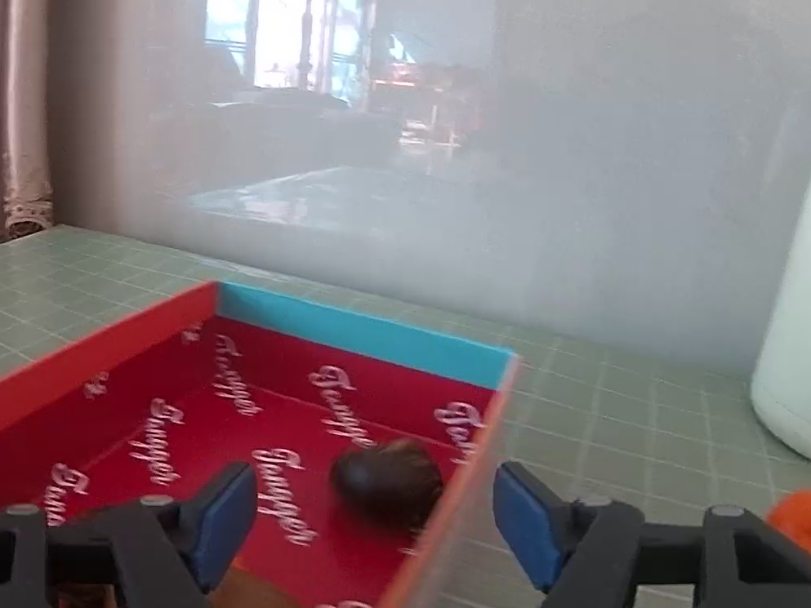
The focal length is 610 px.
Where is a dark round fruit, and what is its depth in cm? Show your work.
Pixel: (387, 479)
Endpoints: (364, 521), (410, 437)
Size in pixels = √((410 − 364)² + (521 − 437)²) = 96 px
Real size ≈ 3.8 cm
Distance from the camera = focal length × real size / size in pixels = 610 × 3.8 / 96 = 24.1 cm
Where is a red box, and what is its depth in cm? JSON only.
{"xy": [7, 410], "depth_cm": 19.8}
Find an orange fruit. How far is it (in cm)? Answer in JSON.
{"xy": [808, 524], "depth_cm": 18.8}
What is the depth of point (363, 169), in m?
0.490
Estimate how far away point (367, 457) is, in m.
0.230
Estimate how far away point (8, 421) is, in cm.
19.9
